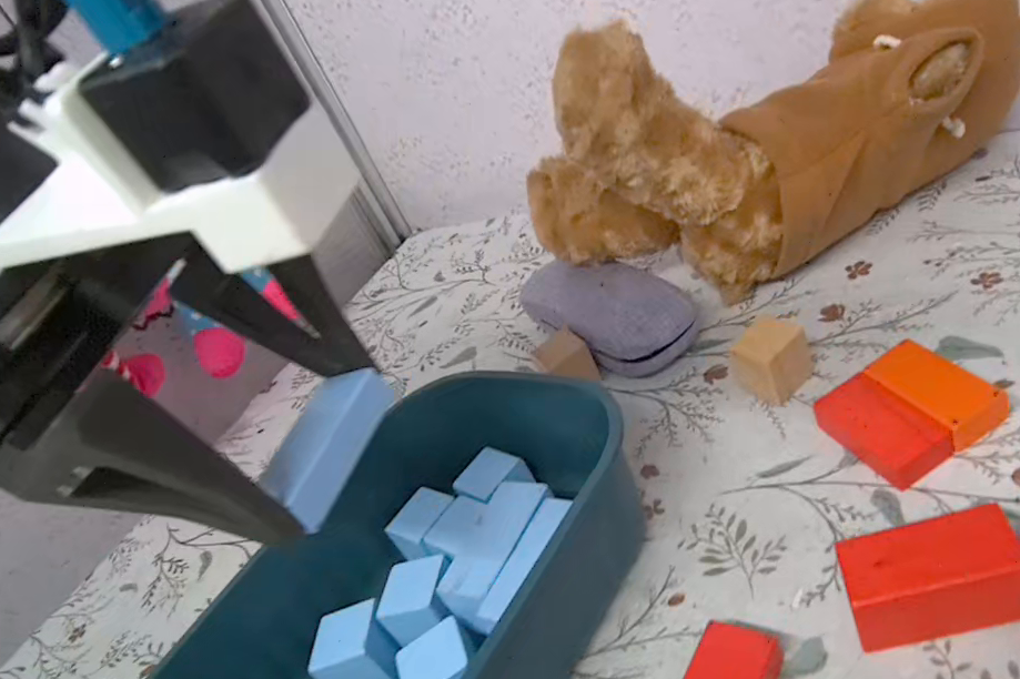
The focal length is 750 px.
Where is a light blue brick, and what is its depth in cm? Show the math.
Pixel: (353, 652)
Endpoints: (308, 672), (387, 640)
Size in the image = sqrt((387 - 308)**2 + (672 - 640)**2) = 85 px
Actual size ~ 3.7 cm
Depth = focal length * actual size / size in the image = 750 * 3.7 / 85 = 32.6 cm
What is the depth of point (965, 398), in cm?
33.0
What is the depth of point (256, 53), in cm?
15.8
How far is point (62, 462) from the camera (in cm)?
20.3
